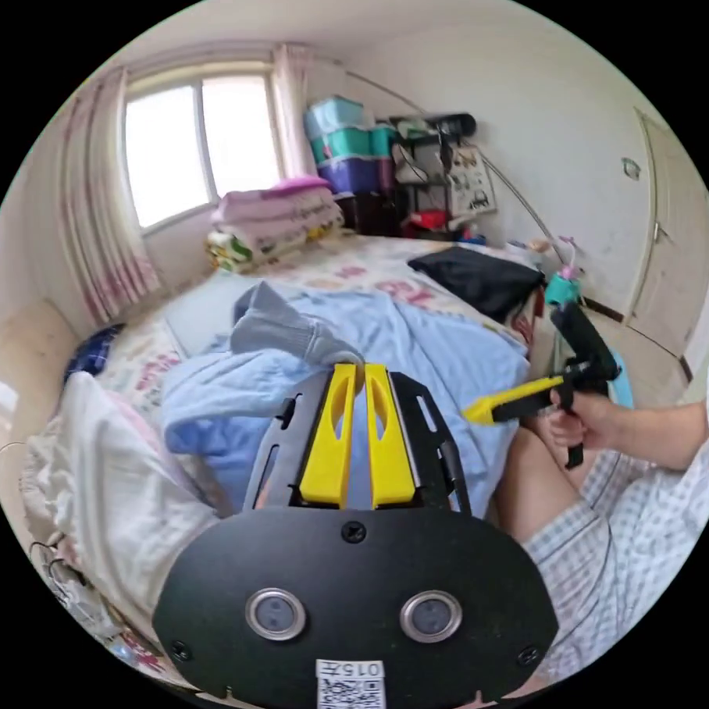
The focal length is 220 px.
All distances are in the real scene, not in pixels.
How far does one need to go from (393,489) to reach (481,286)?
780 millimetres

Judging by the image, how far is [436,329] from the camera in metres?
0.56

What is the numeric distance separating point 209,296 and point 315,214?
3.372 feet

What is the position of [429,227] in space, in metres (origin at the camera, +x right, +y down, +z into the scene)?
(0.768, -1.322, 1.991)

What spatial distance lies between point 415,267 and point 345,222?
1.53 m

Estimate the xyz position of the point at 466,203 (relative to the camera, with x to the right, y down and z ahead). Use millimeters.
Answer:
(1196, -1637, 1857)

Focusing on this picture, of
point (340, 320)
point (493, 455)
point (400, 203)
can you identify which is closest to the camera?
point (493, 455)

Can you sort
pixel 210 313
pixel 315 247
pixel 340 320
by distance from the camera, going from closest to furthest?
pixel 340 320 < pixel 210 313 < pixel 315 247

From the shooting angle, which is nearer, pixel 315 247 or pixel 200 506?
pixel 200 506

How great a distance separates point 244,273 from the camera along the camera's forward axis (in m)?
1.37

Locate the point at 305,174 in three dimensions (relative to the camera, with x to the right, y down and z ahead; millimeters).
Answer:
(-521, -1888, 1823)

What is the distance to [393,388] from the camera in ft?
0.34

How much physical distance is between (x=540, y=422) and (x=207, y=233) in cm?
250.8

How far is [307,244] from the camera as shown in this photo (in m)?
1.61

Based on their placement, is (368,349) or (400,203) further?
(400,203)

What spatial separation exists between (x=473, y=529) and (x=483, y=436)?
35.0 centimetres

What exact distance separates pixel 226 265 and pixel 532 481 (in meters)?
1.94

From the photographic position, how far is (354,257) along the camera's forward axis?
4.119ft

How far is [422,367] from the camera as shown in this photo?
45.2 centimetres

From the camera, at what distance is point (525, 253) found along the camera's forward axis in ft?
5.06

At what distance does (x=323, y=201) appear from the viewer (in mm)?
1517

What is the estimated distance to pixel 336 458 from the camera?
0.07 m
